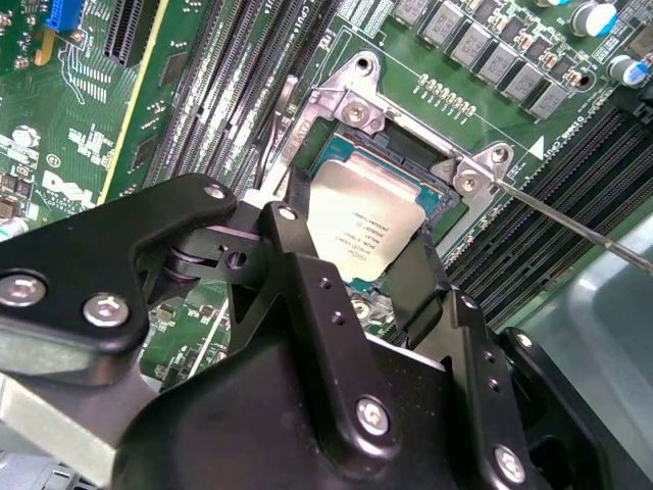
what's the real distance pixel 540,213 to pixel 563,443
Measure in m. Approximately 0.086 metres.
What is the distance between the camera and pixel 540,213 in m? Approximately 0.150 metres.
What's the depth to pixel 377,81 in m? Approximately 0.128 metres.
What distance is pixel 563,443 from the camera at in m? Approximately 0.090 metres.
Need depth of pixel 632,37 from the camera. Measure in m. Approximately 0.118 metres.
